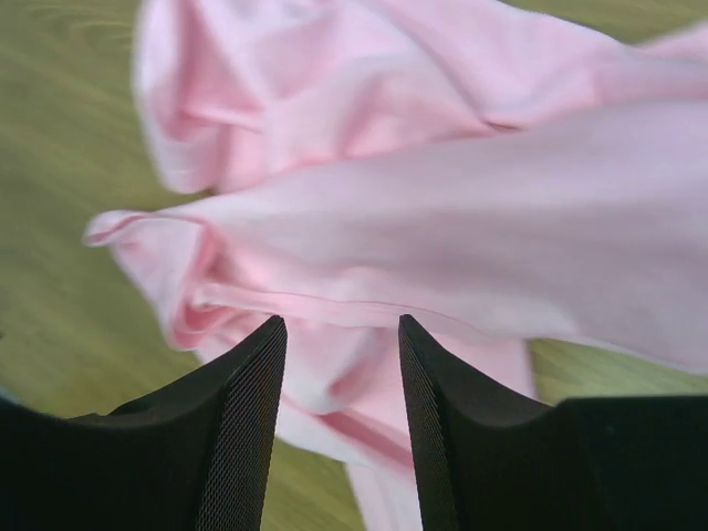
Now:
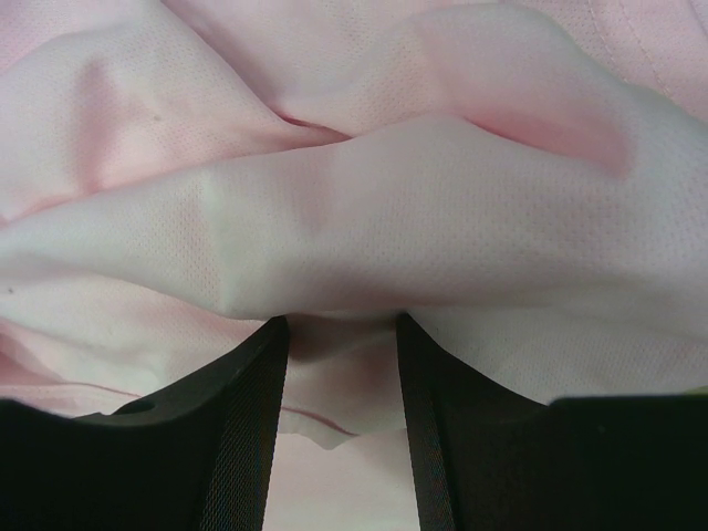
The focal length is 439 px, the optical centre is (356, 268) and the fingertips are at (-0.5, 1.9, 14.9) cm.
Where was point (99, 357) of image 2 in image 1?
[307, 272]
